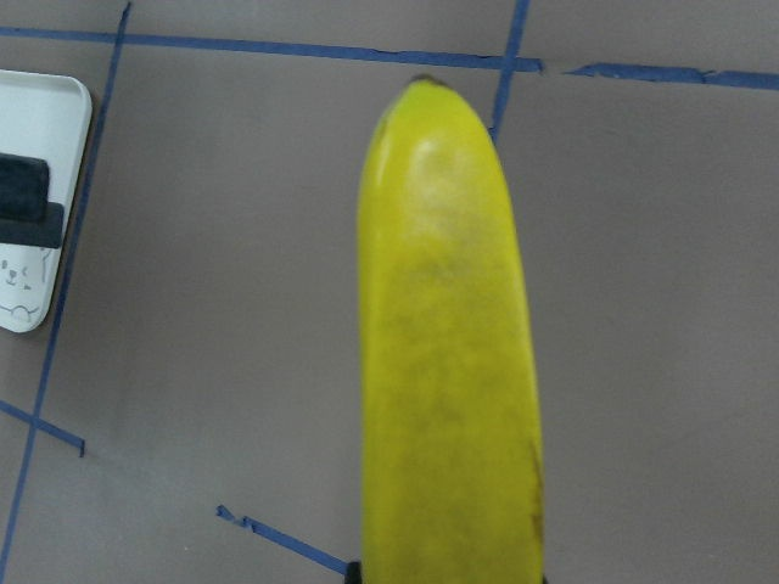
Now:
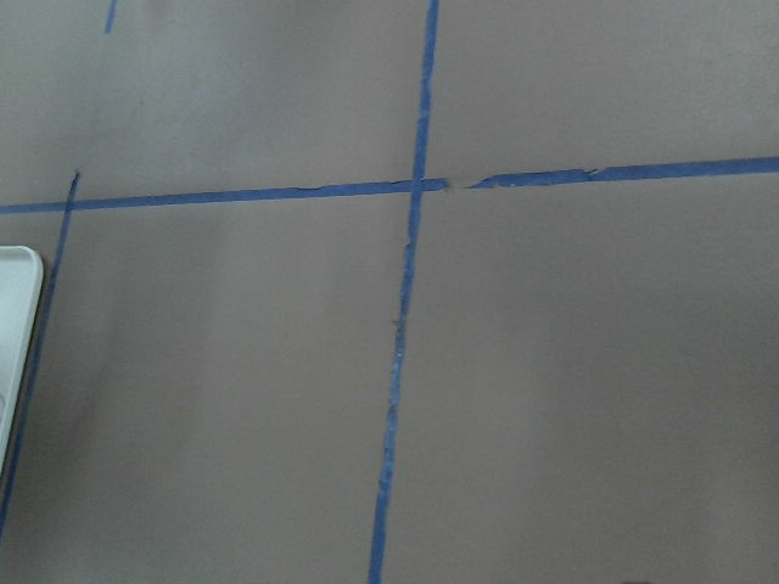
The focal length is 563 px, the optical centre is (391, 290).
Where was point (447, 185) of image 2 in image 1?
[542, 67]
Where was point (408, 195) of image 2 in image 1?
[497, 73]
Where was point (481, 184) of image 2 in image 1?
[581, 71]
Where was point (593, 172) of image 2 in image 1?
[708, 73]
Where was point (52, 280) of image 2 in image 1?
[102, 116]
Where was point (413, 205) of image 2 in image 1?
[502, 84]
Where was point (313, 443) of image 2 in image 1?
hidden
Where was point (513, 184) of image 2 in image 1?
[616, 75]
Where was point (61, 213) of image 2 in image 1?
[110, 45]
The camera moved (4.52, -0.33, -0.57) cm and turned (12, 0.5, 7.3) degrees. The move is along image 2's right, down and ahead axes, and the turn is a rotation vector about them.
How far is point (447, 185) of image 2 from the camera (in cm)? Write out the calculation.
Match in image 1: (542, 67)
Lens distortion: small
With the camera's turn undone = (542, 67) rotated by (-12, -0.5, -7.3) degrees = (507, 179)
Disparity in x = 507 - 447 = 60 px
Pixels from centre = 507 - 391 = 116 px
Depth = (focal length · move right - pixels from centre · move ahead) / disparity = (563 · 4.52 - 116 · (-0.57)) / 60 = (2544.76 - (-66.12)) / 60 = 2610.88 / 60 = 43.5 cm
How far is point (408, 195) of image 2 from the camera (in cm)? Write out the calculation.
Match in image 1: (497, 73)
Lens distortion: small
With the camera's turn undone = (497, 73) rotated by (-12, -0.5, -7.3) degrees = (467, 189)
Disparity in x = 467 - 408 = 59 px
Pixels from centre = 467 - 391 = 76 px
Depth = (focal length · move right - pixels from centre · move ahead) / disparity = (563 · 4.52 - 76 · (-0.57)) / 59 = (2544.76 - (-43.32)) / 59 = 2588.08 / 59 = 43.9 cm
